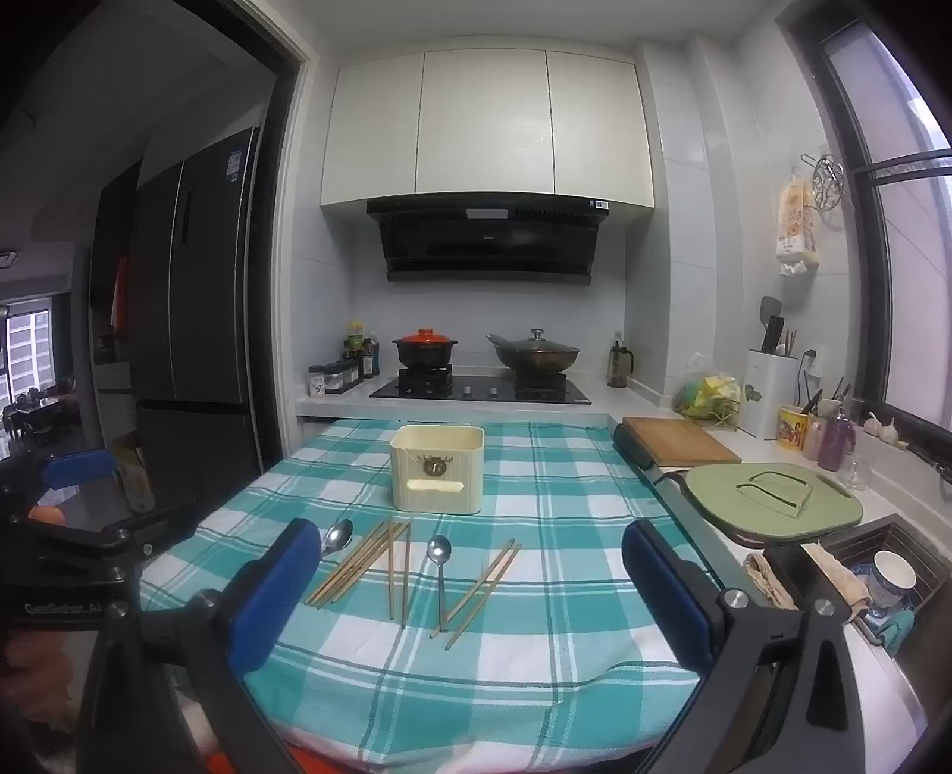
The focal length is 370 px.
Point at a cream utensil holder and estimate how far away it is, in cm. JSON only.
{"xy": [434, 461], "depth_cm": 59.9}
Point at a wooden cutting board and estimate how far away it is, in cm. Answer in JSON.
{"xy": [672, 442], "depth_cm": 75.0}
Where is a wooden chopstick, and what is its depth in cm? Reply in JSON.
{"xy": [504, 568], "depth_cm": 48.4}
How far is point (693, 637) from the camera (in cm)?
6.5
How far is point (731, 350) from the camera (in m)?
0.945
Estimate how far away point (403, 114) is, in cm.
103.5
